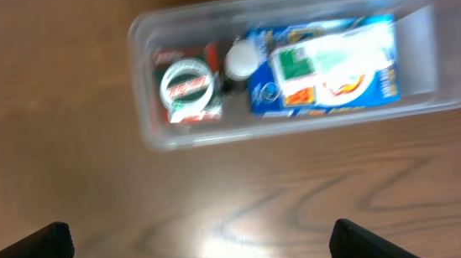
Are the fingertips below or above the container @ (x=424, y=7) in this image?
below

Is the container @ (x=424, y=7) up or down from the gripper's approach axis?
up

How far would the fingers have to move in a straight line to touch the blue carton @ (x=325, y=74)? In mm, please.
approx. 265 mm

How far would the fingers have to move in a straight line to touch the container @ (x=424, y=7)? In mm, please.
approx. 430 mm

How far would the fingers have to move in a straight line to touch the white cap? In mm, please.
approx. 184 mm

